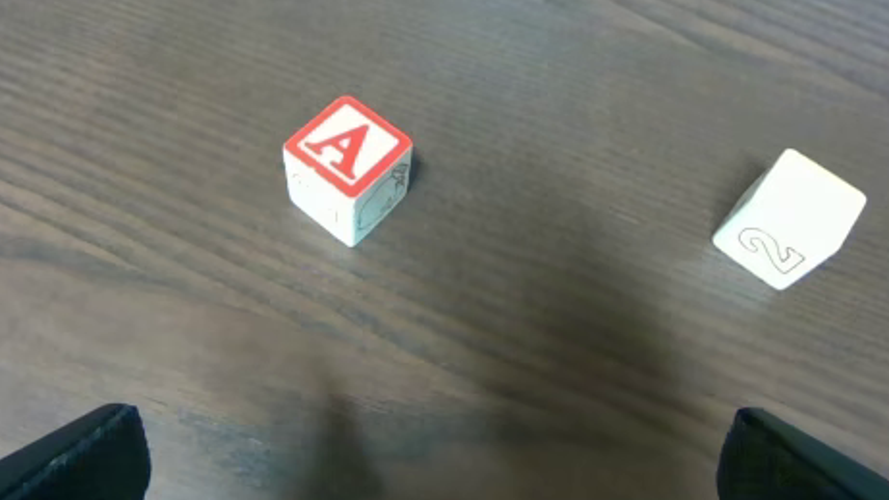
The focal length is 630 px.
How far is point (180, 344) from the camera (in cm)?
18.9
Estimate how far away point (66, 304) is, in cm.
19.2
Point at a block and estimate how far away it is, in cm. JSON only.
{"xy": [785, 226], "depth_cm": 20.1}
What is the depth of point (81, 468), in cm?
7.9
